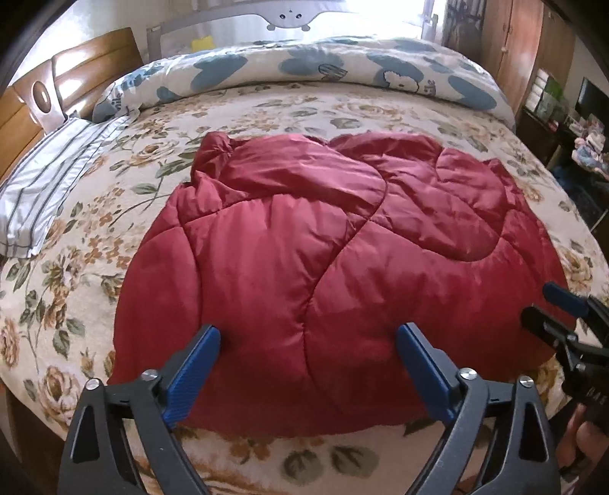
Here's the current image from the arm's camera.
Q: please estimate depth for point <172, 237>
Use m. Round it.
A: I'd say 0.16m.
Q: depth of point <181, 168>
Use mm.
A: The depth is 383mm.
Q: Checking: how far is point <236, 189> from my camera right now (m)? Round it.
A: Looks like 0.20m.
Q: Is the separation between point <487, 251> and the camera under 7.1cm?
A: No
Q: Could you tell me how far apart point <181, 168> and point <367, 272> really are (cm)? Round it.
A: Estimated: 42cm.
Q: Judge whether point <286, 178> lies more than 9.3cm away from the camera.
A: Yes
